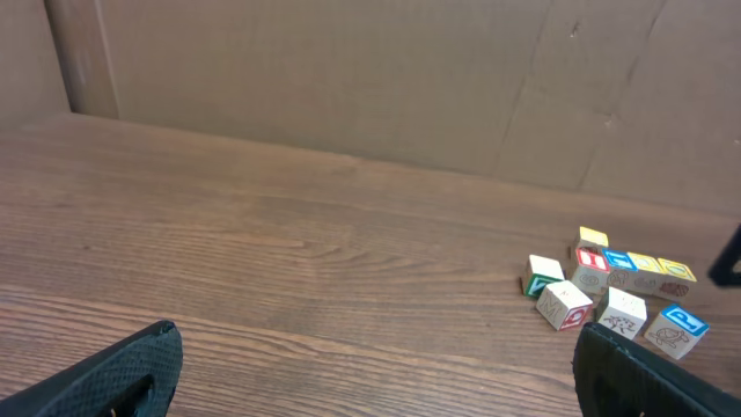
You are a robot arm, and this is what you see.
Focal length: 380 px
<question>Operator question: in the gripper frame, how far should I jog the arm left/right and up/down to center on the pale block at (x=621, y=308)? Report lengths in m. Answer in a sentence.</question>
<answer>In the end effector's frame, pointing the fingers straight at the pale block at (x=621, y=308) calls for a shift of 0.222 m to the right and 0.152 m down.</answer>
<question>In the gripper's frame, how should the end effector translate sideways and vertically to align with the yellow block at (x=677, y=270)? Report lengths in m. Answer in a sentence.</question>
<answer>In the gripper's own frame, pointing the fingers straight at the yellow block at (x=677, y=270) calls for a shift of 0.325 m to the right and 0.160 m down.</answer>
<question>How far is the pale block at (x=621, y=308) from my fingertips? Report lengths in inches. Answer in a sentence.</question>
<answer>The pale block at (x=621, y=308) lies roughly 12.9 in from the fingertips.</answer>
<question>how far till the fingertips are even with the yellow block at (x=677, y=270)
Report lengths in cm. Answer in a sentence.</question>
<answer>The approach depth from the fingertips to the yellow block at (x=677, y=270) is about 25.6 cm.</answer>
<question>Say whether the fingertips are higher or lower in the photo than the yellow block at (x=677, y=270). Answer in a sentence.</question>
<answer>The fingertips are lower in the photo.</answer>
